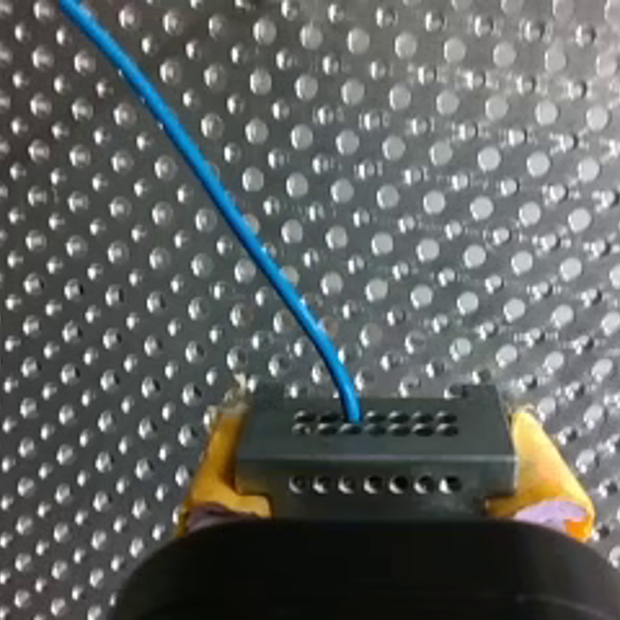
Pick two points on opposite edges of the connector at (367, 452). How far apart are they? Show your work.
Physical span ≈ 4.3 cm
Edge pixels: (236, 452), (512, 452)
Span in pixels = 512 − 236 = 276 px
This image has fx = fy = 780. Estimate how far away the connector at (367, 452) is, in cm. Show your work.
Distance = focal length × physical span ÷ span in pixels = 780 × 4.3 ÷ 276 = 12.2 cm
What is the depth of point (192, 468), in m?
0.369
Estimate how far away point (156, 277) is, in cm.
35.5
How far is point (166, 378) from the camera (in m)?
0.363
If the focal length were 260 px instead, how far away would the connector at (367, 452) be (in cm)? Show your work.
Distance = focal length × physical span ÷ span in pixels = 260 × 4.3 ÷ 276 = 4.1 cm
